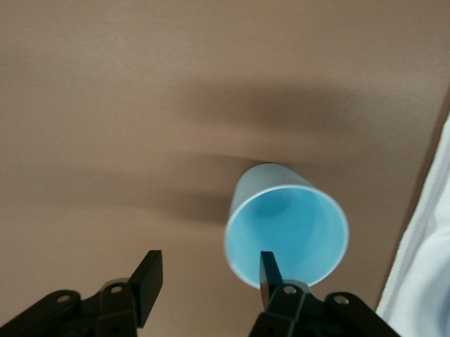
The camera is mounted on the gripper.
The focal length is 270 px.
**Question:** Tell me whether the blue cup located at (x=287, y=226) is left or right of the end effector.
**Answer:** right

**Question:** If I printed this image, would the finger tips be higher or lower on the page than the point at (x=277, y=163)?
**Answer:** lower

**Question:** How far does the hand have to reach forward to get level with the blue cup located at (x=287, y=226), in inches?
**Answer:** approx. 2.9 inches

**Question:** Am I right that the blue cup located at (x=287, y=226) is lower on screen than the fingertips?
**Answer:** no

